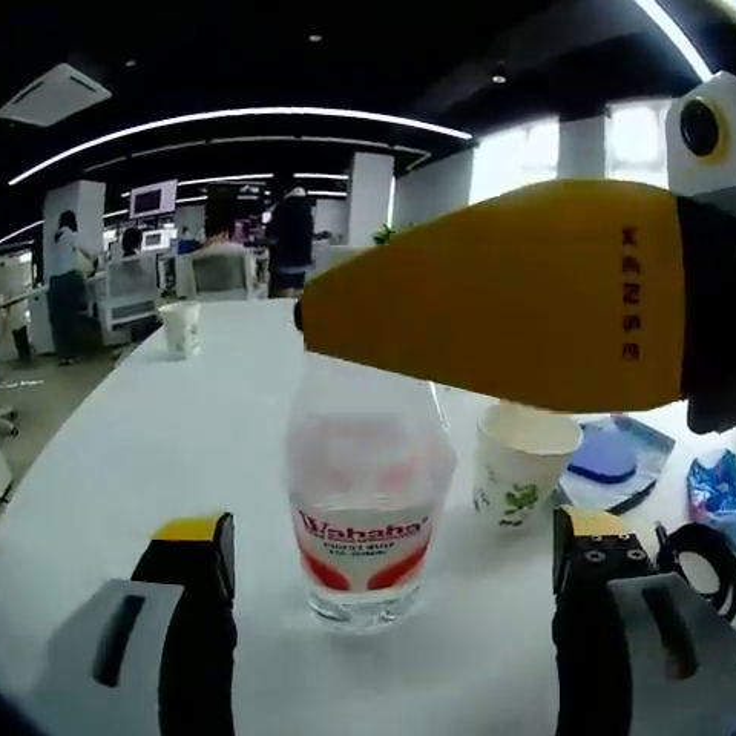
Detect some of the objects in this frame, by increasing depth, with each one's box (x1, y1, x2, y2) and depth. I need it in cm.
clear plastic water bottle: [287, 353, 455, 632]; 8.4 cm
white paper cup: [474, 402, 581, 529]; 17.2 cm
clear bag with blue item: [560, 414, 675, 514]; 25.9 cm
white paper cup: [158, 302, 199, 359]; 42.1 cm
white office chair: [189, 253, 256, 301]; 184.9 cm
white office chair: [101, 255, 159, 330]; 188.1 cm
computer monitor: [129, 179, 178, 219]; 216.3 cm

